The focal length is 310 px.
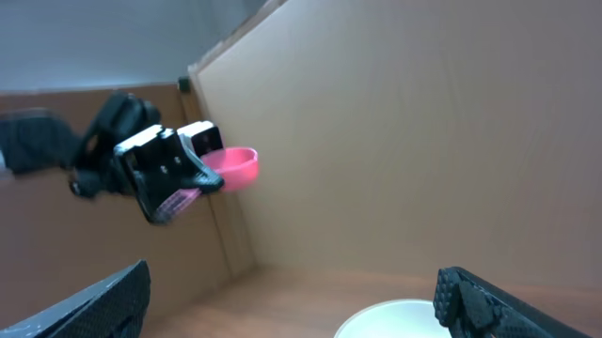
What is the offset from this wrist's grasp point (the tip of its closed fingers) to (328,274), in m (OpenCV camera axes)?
(0.090, 0.271, 0.784)

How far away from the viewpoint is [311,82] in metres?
0.797

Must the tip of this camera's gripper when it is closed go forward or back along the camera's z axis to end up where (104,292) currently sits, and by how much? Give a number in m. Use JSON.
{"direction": "back", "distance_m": 0.022}

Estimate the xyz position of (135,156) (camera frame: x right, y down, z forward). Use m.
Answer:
(-0.174, -0.013, 0.326)

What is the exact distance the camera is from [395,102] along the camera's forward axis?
0.655 meters

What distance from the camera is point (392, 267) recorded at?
2.468ft

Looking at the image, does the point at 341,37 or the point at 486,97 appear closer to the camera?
the point at 486,97

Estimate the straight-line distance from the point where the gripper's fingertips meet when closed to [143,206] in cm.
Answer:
29.7

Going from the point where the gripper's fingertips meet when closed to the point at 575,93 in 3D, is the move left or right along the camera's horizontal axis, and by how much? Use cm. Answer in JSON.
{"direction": "right", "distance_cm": 42.1}

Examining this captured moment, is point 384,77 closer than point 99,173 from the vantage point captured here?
No

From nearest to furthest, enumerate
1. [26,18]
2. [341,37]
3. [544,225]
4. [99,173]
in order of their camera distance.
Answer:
[99,173] → [544,225] → [341,37] → [26,18]

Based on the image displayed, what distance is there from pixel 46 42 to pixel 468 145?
268.4 centimetres

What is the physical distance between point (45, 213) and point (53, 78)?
1802mm

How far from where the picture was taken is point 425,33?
0.581 m

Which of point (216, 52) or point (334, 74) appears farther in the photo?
point (216, 52)

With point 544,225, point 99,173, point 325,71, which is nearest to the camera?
point 99,173

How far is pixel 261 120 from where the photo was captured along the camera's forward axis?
0.963 metres

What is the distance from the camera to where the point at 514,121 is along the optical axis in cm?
51.6

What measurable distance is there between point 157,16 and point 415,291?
2.898m

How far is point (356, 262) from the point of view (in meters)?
0.827

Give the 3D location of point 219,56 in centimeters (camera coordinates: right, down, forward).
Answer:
(-26.7, -38.4, 104.0)

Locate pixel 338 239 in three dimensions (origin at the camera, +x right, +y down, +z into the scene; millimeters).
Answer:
(113, 199, 854)

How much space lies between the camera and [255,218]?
43.43 inches

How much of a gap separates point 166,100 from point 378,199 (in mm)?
795

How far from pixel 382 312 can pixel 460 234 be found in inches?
11.28

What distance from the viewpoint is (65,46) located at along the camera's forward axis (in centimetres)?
214.8

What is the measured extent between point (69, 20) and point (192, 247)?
7.268ft
